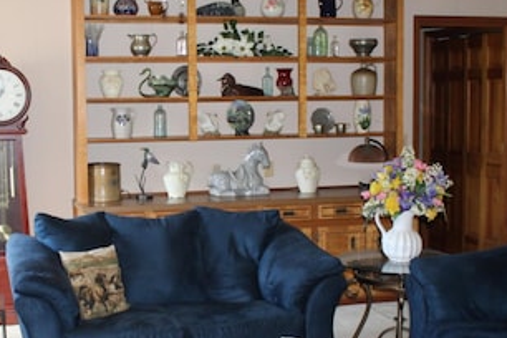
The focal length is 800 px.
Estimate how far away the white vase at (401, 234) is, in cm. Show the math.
Endpoints: (395, 216), (407, 263)
Physical size: about 24.9 cm
Size in the image = sqrt((407 - 395)^2 + (263 - 216)^2) = 49 px
Depth = focal length * physical size / size in the image = 800 * 24.9 / 49 = 406.5 cm
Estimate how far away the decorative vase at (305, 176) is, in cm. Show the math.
Endpoints: (307, 156), (307, 196)
Physical size: about 29.8 cm
Size in the image = 196 - 156 = 40 px
Depth = focal length * physical size / size in the image = 800 * 29.8 / 40 = 596.0 cm
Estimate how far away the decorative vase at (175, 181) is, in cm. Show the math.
Endpoints: (176, 161), (176, 202)
Physical size: about 29.6 cm
Size in the image = 202 - 161 = 41 px
Depth = focal length * physical size / size in the image = 800 * 29.6 / 41 = 577.6 cm
